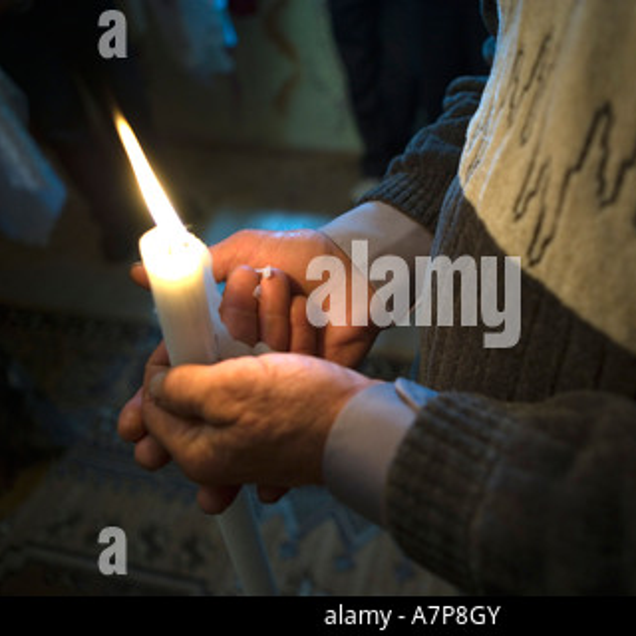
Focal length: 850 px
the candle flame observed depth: 52.2 centimeters
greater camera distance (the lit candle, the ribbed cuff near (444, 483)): The lit candle
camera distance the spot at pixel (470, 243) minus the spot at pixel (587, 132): 8.2 centimeters
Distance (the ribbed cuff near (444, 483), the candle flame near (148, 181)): 25.5 centimeters
